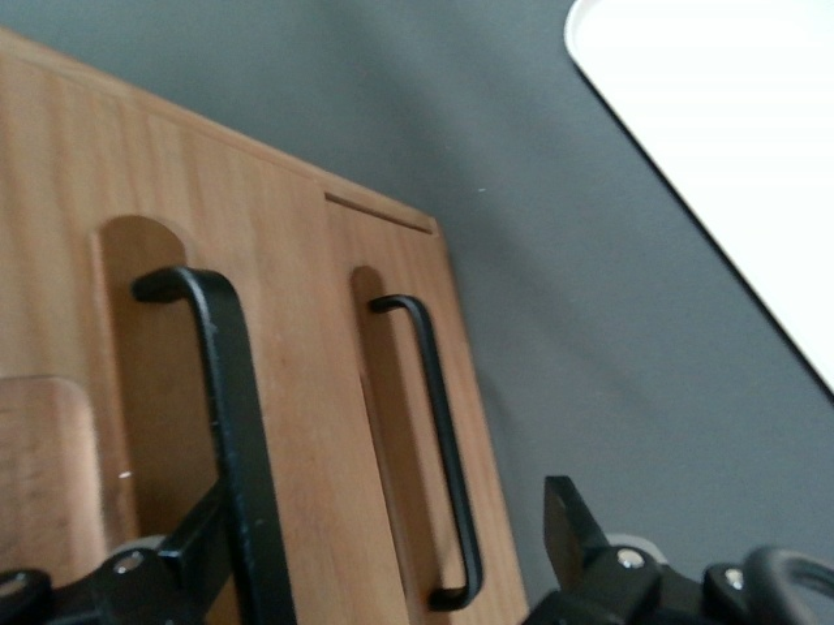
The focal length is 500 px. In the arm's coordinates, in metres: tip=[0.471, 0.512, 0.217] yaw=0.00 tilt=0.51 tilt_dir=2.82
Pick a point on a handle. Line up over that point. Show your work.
Handle: pixel (445, 599)
Where the gripper would land: (564, 393)
Gap right in the picture ≈ -0.032 m
Gap up in the picture ≈ -0.091 m
Picture right, in the arm's axes = (cos(yaw), sin(yaw)) = (cos(0.00), sin(0.00)) = (1.000, 0.000)
Picture up, in the arm's axes = (-sin(yaw), cos(yaw)) = (0.000, 1.000)
Move = gap right × picture right + gap up × picture up = -0.032 × (1.000, 0.000) + (-0.091) × (0.000, 1.000) = (-0.032, -0.091) m
New position = tip + move = (0.471, 0.512) + (-0.032, -0.091) = (0.439, 0.421) m
Length of the move = √((-0.032)² + (-0.091)²) = 0.096 m
Already lined up (within 0.02 m)? 0.096 ≥ 0.02, so no
